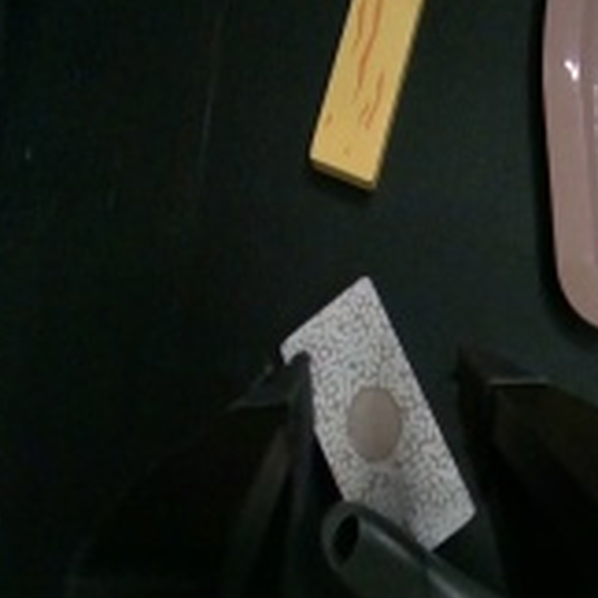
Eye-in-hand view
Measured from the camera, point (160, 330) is 26.2cm away.
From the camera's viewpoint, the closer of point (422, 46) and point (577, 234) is point (577, 234).
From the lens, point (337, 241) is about 24.7cm away.
